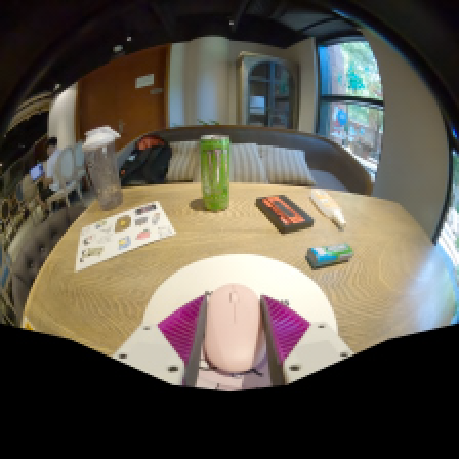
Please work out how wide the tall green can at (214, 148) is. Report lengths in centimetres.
5.1
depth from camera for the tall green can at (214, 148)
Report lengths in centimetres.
29.6
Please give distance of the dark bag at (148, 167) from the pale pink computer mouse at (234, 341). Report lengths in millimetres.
1157
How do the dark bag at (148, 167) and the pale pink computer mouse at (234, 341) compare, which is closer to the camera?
pale pink computer mouse
